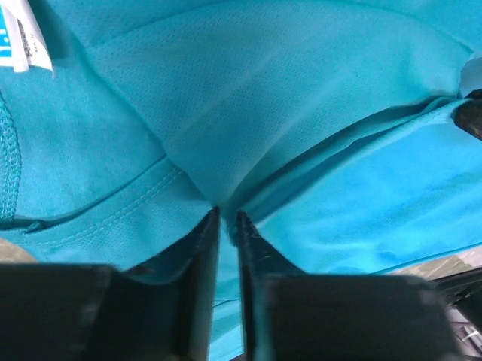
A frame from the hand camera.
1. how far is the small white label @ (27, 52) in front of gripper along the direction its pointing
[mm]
Looks like 10 millimetres.
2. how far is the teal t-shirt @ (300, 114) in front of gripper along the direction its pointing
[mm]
Looks like 32 millimetres.
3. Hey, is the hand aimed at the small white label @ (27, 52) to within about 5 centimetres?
no
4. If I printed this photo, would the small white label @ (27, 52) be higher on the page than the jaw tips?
Yes.
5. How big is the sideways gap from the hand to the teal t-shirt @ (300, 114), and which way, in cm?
Roughly 3.4 centimetres to the right for the teal t-shirt @ (300, 114).
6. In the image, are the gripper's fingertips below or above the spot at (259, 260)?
The gripper's fingertips appear above the spot at (259, 260) in the image.
